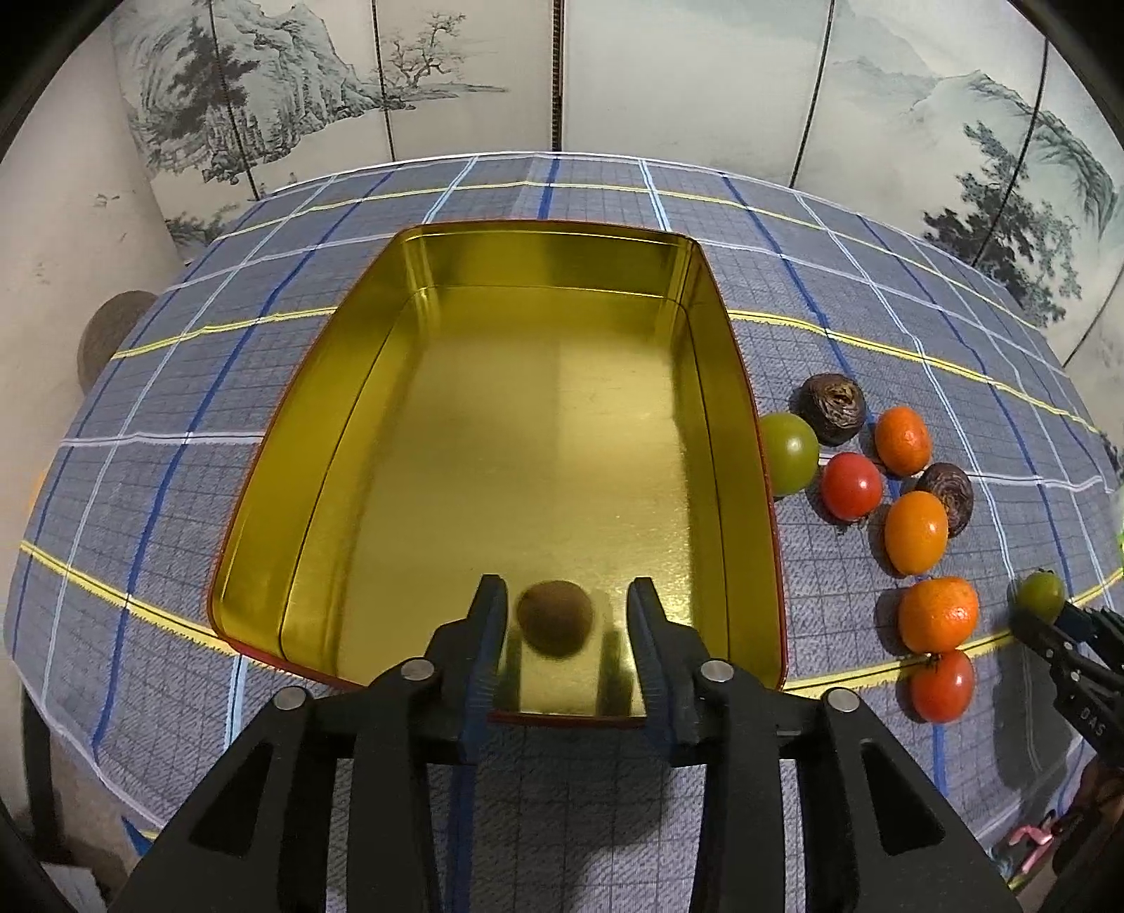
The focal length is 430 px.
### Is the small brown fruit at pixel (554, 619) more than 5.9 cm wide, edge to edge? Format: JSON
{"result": false}

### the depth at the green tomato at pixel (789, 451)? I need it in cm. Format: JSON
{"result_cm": 15.6}

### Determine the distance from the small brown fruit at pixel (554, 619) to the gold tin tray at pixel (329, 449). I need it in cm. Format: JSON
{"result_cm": 12.7}

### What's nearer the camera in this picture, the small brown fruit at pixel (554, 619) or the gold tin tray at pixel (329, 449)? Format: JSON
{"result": "small brown fruit"}

